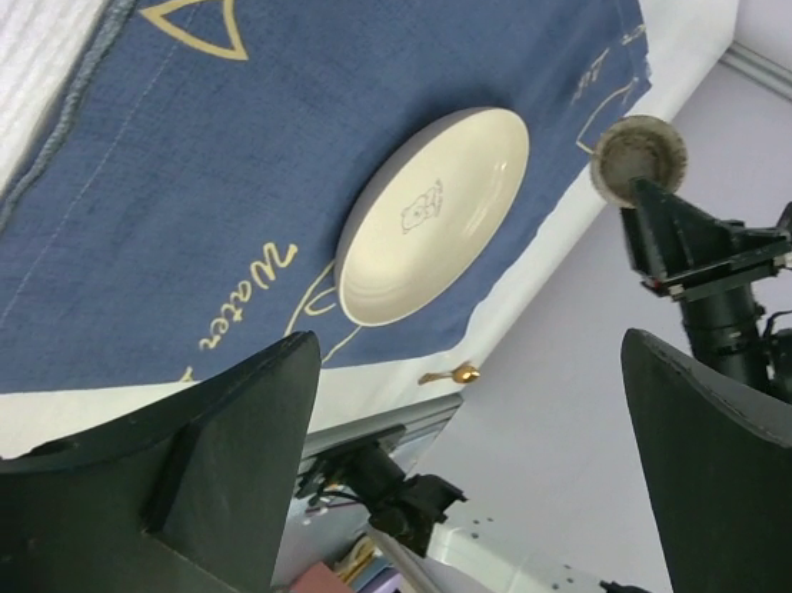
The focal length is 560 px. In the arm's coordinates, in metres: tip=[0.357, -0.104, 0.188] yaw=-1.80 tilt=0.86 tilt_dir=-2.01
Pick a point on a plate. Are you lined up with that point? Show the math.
Plate: at (436, 202)
Spot straight below the gripper: (134, 69)
Offset right in the image ≈ 0.145 m
Offset up in the image ≈ -0.222 m
Image right, in the arm's axes = (cos(yaw), sin(yaw)) = (cos(-1.80), sin(-1.80)) = (-0.227, -0.974)
Image up, in the arm's axes = (-sin(yaw), cos(yaw)) = (0.974, -0.227)
Move = offset right × image right + offset up × image up = 0.145 × (-0.227, -0.974) + (-0.222) × (0.974, -0.227) = (-0.249, -0.091) m
New position = tip + move = (0.357, -0.104) + (-0.249, -0.091) = (0.108, -0.195) m
Distance to move = √((-0.249)² + (-0.091)²) = 0.265 m
Lined up (within 0.02 m)? 0.265 ≥ 0.02, so no
